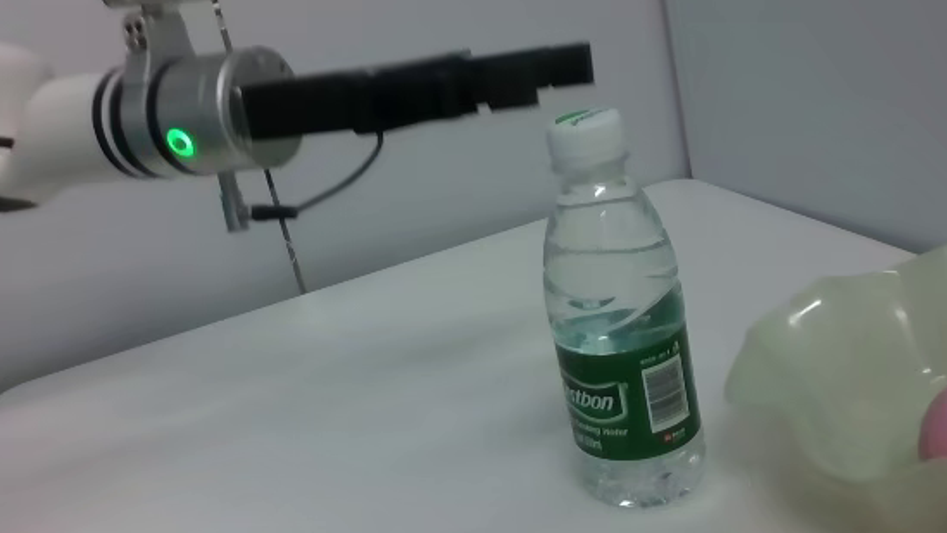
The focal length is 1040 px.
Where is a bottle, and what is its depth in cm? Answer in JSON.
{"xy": [613, 283], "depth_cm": 44.0}
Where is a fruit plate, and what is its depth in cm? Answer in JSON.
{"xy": [854, 357], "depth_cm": 51.1}
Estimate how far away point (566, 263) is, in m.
0.446
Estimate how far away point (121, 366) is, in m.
0.784
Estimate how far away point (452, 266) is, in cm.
83.7
